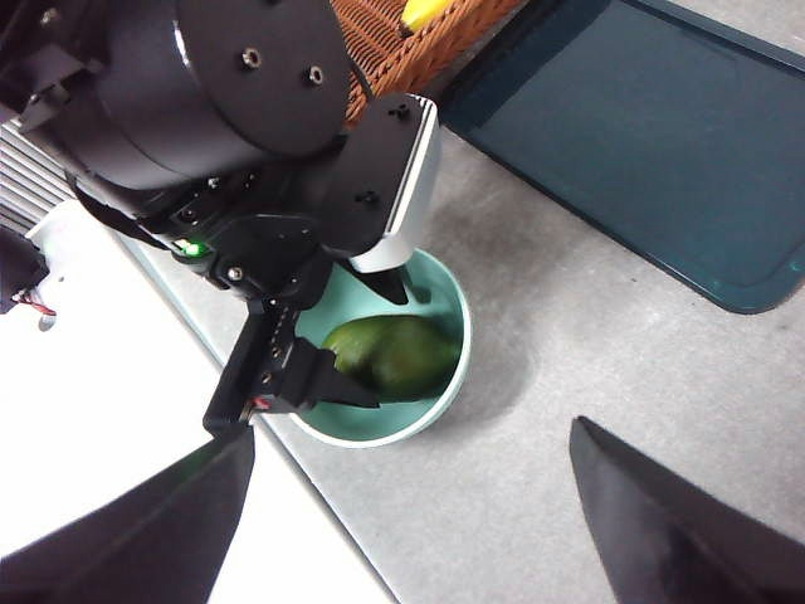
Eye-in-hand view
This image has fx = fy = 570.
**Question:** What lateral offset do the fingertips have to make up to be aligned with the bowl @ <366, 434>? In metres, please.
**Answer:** 0.026 m left.

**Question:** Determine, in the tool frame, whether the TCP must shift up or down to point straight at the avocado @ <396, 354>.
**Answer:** It's down in the gripper's frame.

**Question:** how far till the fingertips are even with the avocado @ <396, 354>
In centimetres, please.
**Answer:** I'd say 17.5 cm.

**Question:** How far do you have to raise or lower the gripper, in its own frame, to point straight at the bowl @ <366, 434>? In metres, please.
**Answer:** You'd move 0.111 m down.

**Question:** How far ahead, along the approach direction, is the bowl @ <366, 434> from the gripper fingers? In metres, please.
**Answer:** That'd be 0.162 m.

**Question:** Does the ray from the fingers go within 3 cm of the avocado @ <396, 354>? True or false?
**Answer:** false

